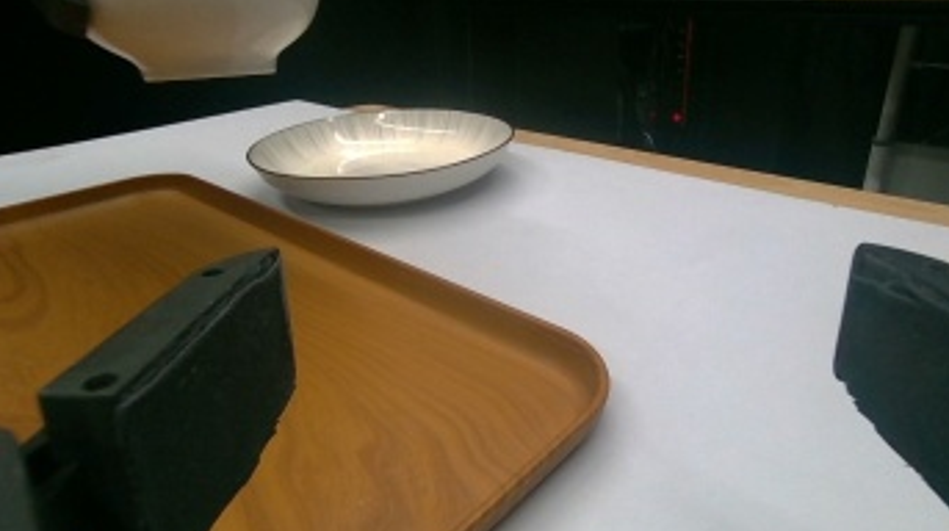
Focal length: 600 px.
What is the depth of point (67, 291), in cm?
28.0
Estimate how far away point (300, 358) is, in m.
0.23
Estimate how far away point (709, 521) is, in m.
0.16
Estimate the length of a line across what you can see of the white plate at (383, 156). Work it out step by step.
Actual size ≈ 16.7 cm
Edges: (247, 157), (502, 157)
Size in pixels = 502 − 247 = 255 px
